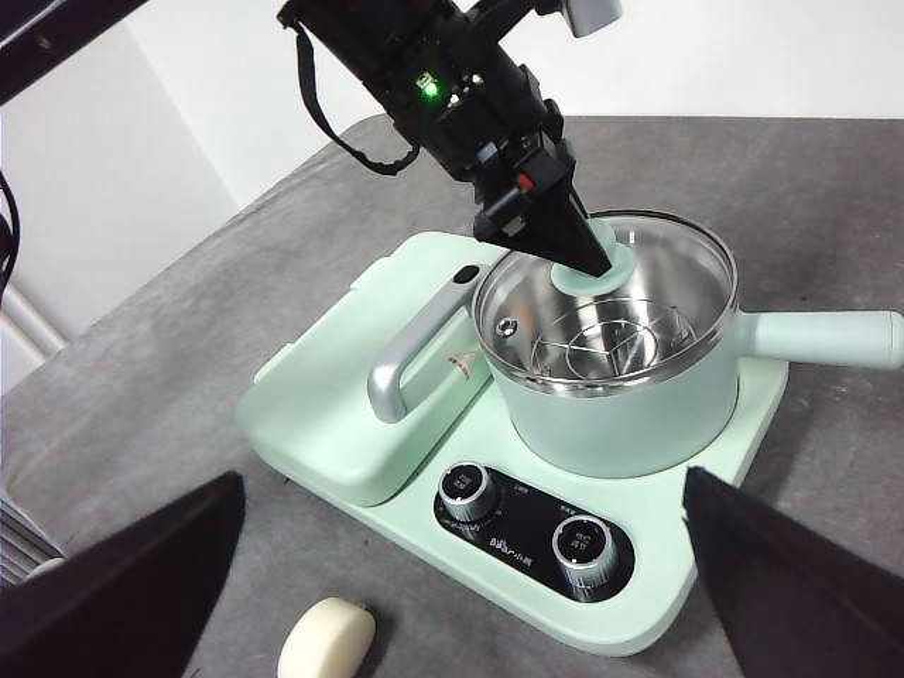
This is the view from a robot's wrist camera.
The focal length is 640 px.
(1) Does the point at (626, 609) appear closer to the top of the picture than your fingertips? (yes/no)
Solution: no
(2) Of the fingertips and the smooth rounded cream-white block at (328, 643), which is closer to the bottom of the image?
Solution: the smooth rounded cream-white block at (328, 643)
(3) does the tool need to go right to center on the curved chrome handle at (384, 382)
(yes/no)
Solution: no
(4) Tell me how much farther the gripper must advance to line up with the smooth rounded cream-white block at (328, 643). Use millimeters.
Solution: 189
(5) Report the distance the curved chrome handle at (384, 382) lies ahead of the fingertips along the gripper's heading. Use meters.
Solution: 0.282
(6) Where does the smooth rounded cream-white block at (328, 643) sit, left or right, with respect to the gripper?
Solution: left
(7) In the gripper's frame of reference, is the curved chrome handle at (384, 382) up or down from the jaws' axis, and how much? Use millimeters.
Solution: down 110
